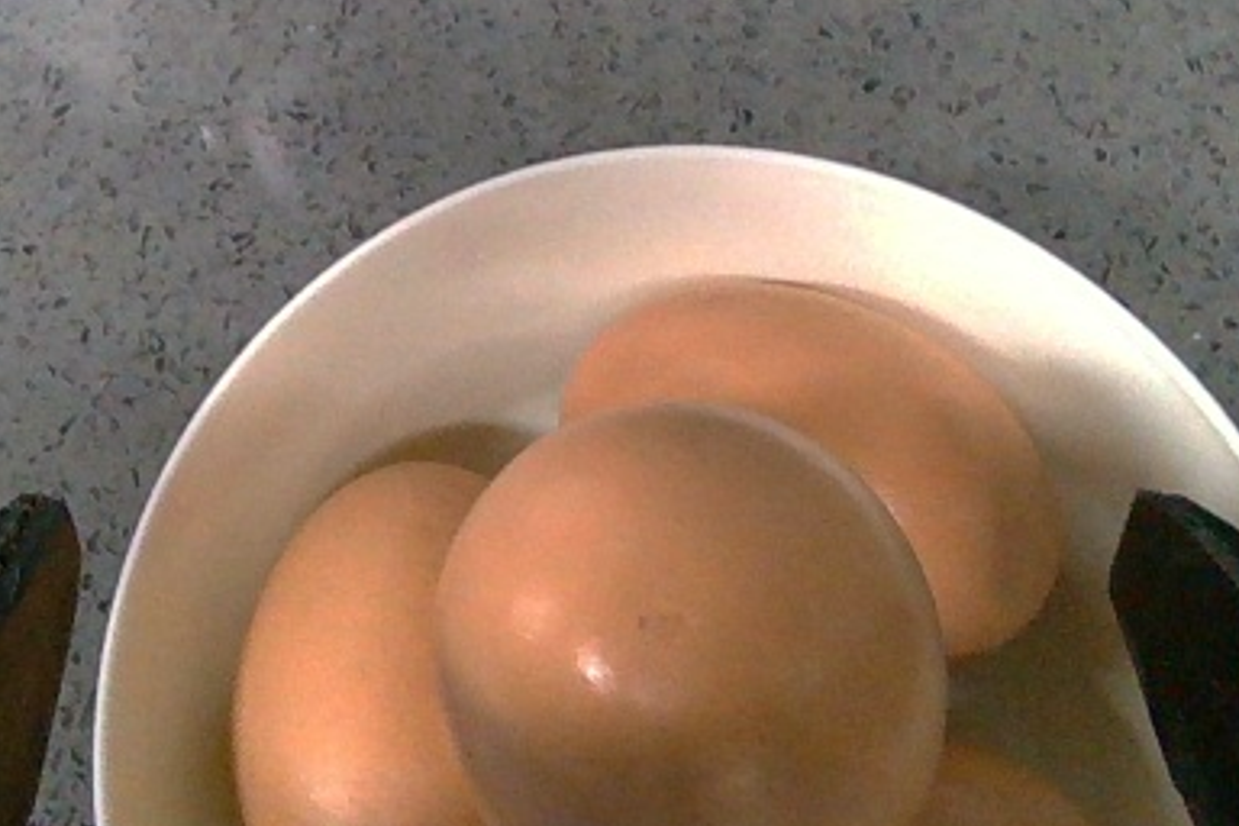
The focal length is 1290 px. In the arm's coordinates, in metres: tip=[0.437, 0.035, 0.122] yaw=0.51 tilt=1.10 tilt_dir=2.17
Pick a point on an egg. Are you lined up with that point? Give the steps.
Egg: pixel (695, 679)
Going straight down, the gripper lands at: (565, 533)
Error right in the image: about 0.009 m
Error up in the image: about -0.012 m
Image right, in the arm's axes = (cos(yaw), sin(yaw)) = (cos(0.51), sin(0.51)) = (0.873, 0.488)
Image up, in the arm's axes = (-sin(yaw), cos(yaw)) = (-0.488, 0.873)
Move = error right * image right + error up * image up = 0.009 * (0.873, 0.488) + (-0.012) * (-0.488, 0.873) = (0.014, -0.006) m
New position = tip + move = (0.437, 0.035) + (0.014, -0.006) = (0.451, 0.029) m
Distance to move = sqrt(0.014^2 + (-0.006)^2) = 0.015 m
Lined up (within 0.02 m)? 0.015 < 0.02, so yes
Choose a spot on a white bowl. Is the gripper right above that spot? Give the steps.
White bowl: pixel (437, 343)
Going straight down, the gripper lands at: (565, 533)
Error right in the image: about -0.017 m
Error up in the image: about 0.038 m
Image right, in the arm's axes = (cos(yaw), sin(yaw)) = (cos(0.51), sin(0.51)) = (0.873, 0.488)
Image up, in the arm's axes = (-sin(yaw), cos(yaw)) = (-0.488, 0.873)
Move = error right * image right + error up * image up = -0.017 * (0.873, 0.488) + 0.038 * (-0.488, 0.873) = (-0.033, 0.025) m
New position = tip + move = (0.437, 0.035) + (-0.033, 0.025) = (0.404, 0.060) m
Distance to move = sqrt((-0.033)^2 + 0.025^2) = 0.041 m
Lined up (within 0.02 m)? 0.041 >= 0.02, so no
